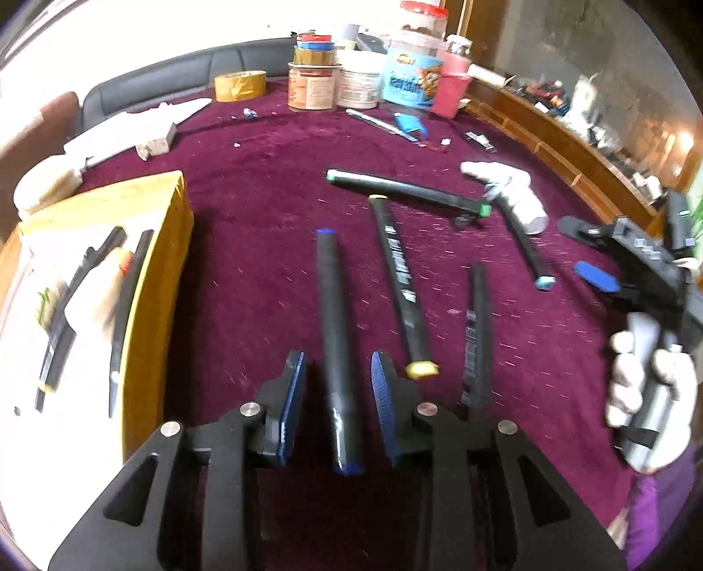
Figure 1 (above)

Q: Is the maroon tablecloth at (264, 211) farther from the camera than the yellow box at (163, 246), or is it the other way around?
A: The maroon tablecloth
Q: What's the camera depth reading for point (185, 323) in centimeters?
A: Approx. 14.2 centimetres
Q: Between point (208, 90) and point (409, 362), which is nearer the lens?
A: Point (409, 362)
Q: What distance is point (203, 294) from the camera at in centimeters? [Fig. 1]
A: Approx. 15.5 centimetres
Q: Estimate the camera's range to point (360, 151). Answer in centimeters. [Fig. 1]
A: Approx. 28.9 centimetres
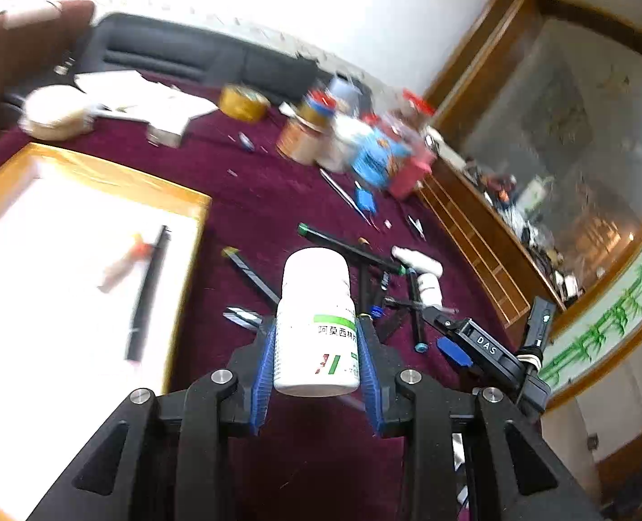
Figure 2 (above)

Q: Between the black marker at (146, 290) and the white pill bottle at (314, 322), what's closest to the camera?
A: The white pill bottle
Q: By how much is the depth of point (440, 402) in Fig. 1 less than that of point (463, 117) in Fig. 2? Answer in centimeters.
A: 121.7 centimetres
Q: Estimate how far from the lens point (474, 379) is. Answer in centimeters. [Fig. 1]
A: Approx. 13.0 centimetres
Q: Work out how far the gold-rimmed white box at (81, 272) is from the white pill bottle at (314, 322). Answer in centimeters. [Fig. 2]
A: Approx. 20.3 centimetres
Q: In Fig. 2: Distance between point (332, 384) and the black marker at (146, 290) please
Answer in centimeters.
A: Approx. 16.9 centimetres
